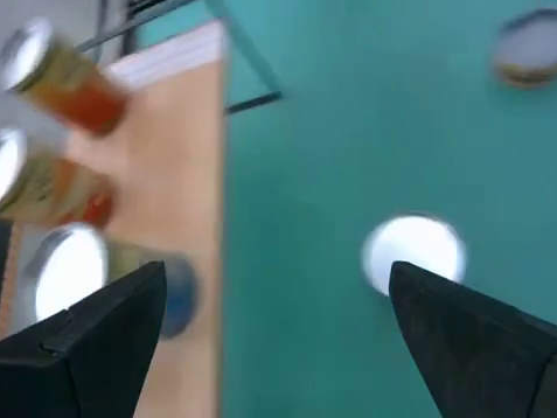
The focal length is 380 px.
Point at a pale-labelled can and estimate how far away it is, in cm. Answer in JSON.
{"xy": [33, 188], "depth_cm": 27.8}
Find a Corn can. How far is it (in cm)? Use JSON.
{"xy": [79, 260], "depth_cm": 22.1}
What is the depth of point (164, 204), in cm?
32.4
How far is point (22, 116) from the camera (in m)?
2.291
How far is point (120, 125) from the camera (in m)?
0.378
